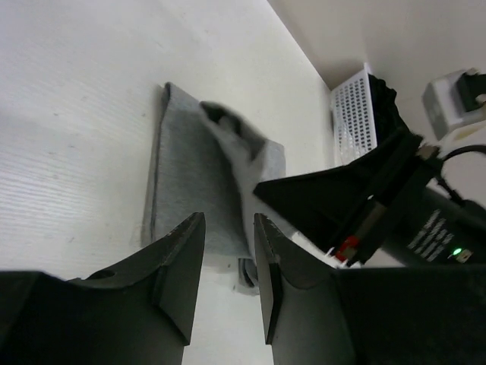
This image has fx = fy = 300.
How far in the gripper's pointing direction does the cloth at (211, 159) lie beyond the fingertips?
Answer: 15.9 cm
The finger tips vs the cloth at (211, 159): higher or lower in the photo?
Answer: lower
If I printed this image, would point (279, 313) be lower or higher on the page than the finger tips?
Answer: lower
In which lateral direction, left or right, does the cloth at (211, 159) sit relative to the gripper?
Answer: left
